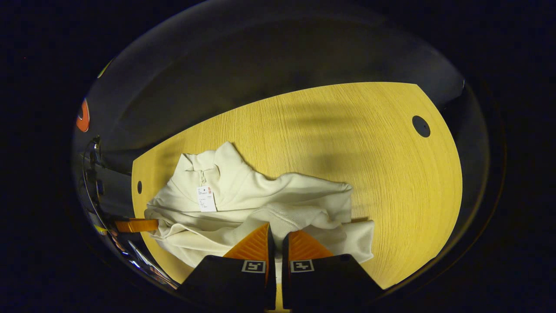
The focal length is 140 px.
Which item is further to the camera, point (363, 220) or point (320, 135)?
point (320, 135)

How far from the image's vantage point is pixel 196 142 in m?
0.296

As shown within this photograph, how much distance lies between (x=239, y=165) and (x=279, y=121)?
0.121 meters

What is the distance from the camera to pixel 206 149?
27.9 cm

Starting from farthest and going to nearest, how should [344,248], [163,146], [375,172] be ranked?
[163,146] > [375,172] > [344,248]

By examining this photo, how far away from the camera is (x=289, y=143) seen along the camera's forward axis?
243 mm

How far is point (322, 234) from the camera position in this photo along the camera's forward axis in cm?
14.6

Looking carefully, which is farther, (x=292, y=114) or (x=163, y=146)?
(x=163, y=146)

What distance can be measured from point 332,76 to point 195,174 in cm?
36.4

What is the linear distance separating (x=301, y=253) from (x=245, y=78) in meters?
0.290

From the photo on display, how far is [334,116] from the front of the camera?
0.785 feet

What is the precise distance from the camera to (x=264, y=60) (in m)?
0.176

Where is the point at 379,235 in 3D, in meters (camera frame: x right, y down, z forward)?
(0.167, 0.142, 0.152)

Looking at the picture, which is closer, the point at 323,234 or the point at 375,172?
the point at 323,234

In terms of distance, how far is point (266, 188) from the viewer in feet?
0.703

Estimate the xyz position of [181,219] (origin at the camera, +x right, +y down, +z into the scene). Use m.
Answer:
(-0.200, 0.139, 0.213)

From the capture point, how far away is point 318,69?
8.12 inches

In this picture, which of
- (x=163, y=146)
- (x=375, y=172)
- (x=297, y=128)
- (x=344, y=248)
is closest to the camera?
(x=344, y=248)

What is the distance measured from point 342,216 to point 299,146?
145 millimetres

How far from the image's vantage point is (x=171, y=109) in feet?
0.756

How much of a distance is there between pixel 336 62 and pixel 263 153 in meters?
0.248

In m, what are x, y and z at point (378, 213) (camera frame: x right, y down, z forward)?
(0.163, 0.098, 0.168)

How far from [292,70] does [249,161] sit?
20.9cm
